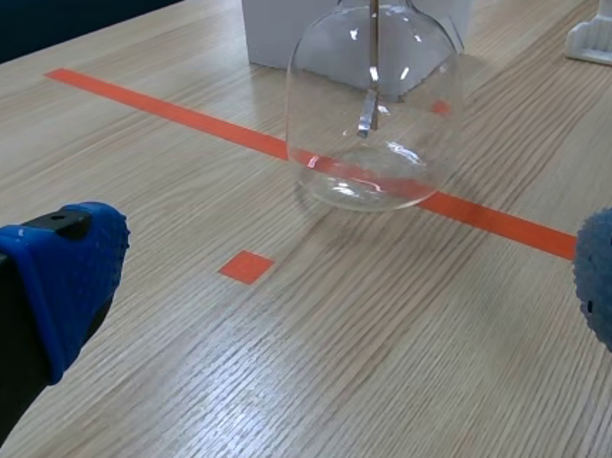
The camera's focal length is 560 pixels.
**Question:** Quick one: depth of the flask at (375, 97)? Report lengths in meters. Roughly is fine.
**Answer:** 0.26m

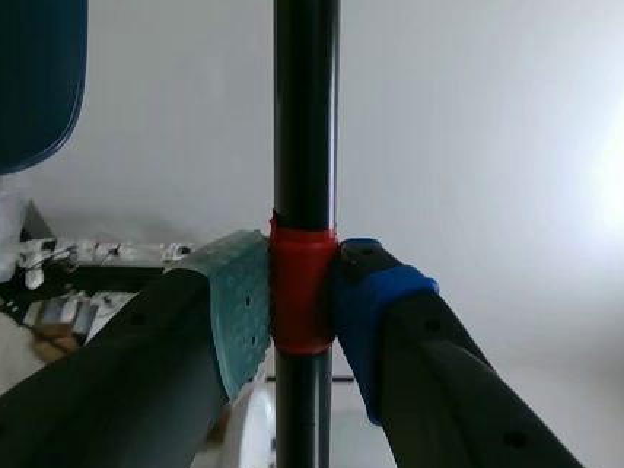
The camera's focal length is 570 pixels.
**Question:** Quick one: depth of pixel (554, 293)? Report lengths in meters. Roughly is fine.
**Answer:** 1.81m

